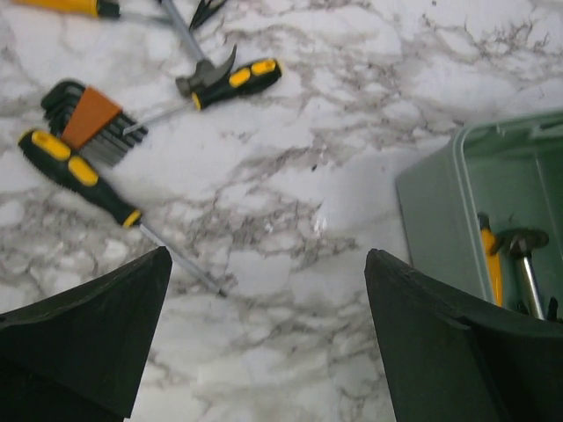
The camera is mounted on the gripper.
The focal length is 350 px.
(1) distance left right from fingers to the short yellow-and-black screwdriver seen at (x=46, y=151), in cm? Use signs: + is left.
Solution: 17.0
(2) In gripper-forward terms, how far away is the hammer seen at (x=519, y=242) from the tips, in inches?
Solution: 4.5
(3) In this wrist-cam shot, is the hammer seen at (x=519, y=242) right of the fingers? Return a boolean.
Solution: True
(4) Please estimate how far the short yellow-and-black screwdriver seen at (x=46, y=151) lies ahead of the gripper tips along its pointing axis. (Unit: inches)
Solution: 4.6
